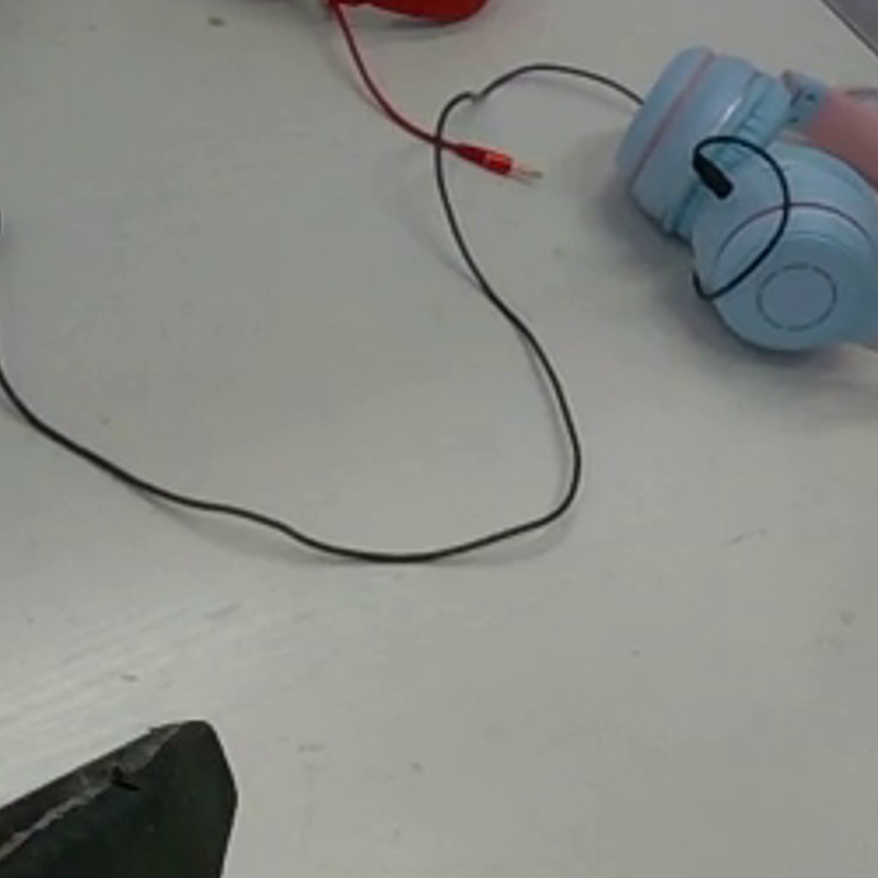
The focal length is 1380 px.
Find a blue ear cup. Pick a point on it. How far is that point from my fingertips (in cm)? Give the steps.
Where the fingertips would meet: pixel (595, 762), depth ≈ 14.9 cm
Blue ear cup: pixel (816, 295), depth ≈ 56.9 cm
Ahead = object depth − fingertip depth = 56.9 − 14.9 = 42.0 cm
Right of the fingertips ≈ 7.6 cm
Down from the fingertips ≈ -14.6 cm
Total distance = √(ahead² + right² + down²) = √(42.0² + 7.6² + (-14.6)²) = 45.1 cm
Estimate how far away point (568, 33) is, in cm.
69.8
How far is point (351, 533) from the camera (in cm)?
47.2
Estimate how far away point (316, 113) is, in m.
0.589
